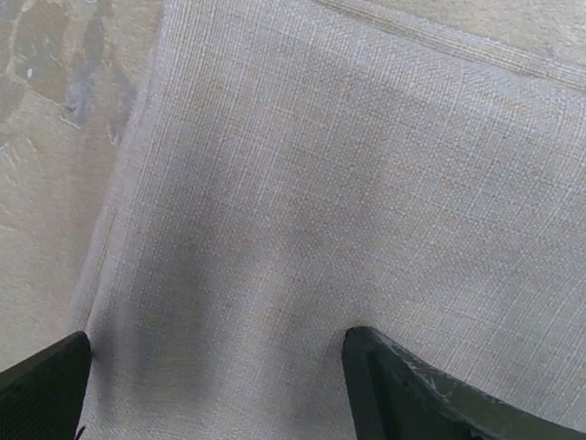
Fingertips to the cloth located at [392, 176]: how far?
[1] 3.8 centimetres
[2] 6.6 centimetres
2
